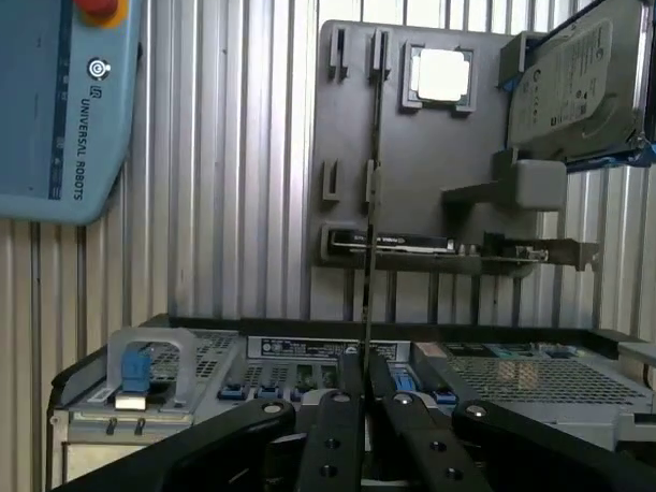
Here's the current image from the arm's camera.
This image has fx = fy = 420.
What distance separates the holder near 412,147 from the camera?
(A) 8.7 centimeters
(B) 4.2 centimeters
(C) 18.0 centimeters
(D) 37.5 centimeters
D
What distance separates the processor near 442,74 from the camera?
(A) 22.1 centimeters
(B) 36.0 centimeters
B
What distance separates the blue teach pendant near 58,93 from the camera?
(A) 64.4 centimeters
(B) 32.8 centimeters
(C) 16.7 centimeters
B
What distance separates the point at 515,88 from the camera?
(A) 36.3 centimeters
(B) 17.9 centimeters
A
What distance separates the hard drive near 584,83 from the camera?
(A) 27.8 centimeters
(B) 15.5 centimeters
A
